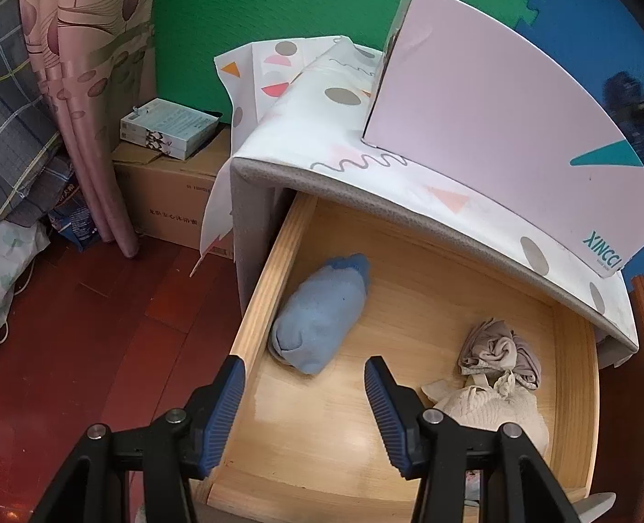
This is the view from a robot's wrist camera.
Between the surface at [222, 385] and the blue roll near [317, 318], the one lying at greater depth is the blue roll near [317, 318].
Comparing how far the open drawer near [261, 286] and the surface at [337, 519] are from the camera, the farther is the open drawer near [261, 286].
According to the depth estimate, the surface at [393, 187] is 15.3cm from the camera.
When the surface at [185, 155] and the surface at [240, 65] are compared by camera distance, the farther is the surface at [185, 155].
